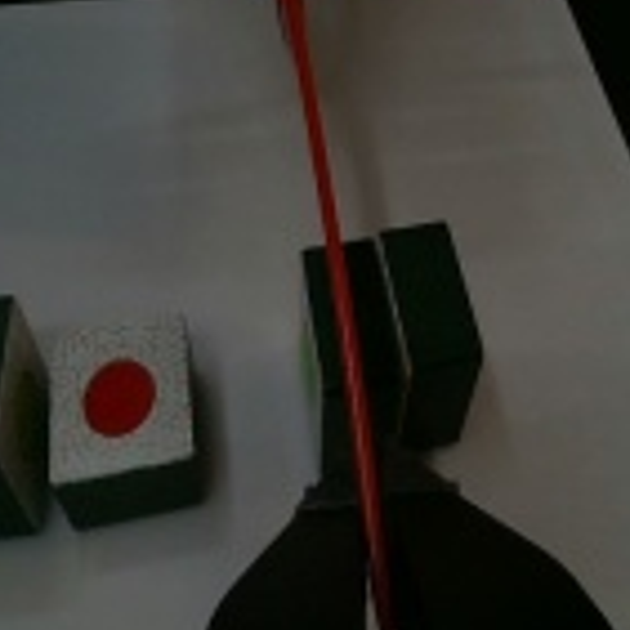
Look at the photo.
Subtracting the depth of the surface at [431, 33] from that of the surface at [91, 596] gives -0.114 metres.
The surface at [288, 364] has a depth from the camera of 0.216 metres.
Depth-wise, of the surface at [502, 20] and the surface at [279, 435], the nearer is the surface at [279, 435].
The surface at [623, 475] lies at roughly 0.200 metres from the camera.
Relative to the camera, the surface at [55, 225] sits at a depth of 0.247 metres.
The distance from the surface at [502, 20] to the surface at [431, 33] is 0.033 metres.
